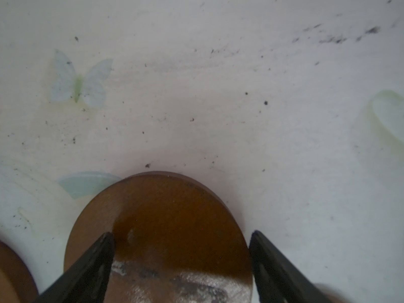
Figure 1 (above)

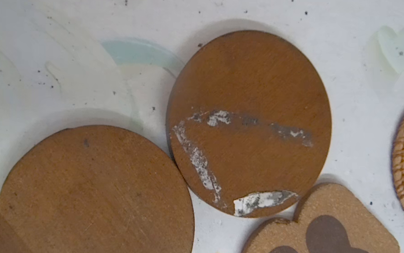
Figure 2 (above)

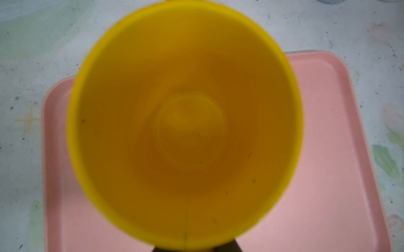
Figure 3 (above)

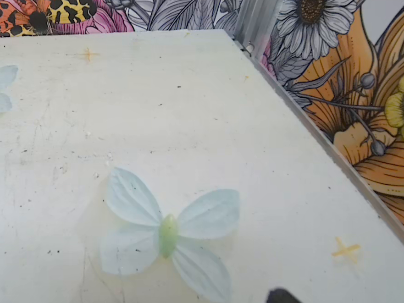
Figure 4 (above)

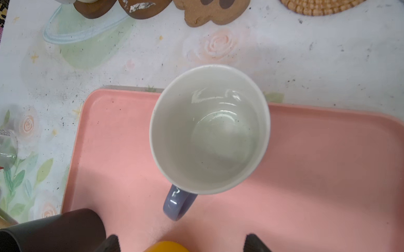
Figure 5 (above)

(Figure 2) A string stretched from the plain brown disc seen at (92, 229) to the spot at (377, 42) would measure 23.2 centimeters.
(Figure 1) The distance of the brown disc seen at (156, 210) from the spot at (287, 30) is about 12.4 centimeters.
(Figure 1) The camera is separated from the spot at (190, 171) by 10.5 centimeters.
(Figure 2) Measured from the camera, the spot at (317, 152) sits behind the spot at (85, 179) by 4.3 centimeters.
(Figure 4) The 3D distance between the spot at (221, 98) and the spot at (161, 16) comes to 18.3 centimeters.
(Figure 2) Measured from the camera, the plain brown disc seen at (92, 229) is 16.3 centimeters away.
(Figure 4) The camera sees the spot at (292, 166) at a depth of 30.2 centimeters.
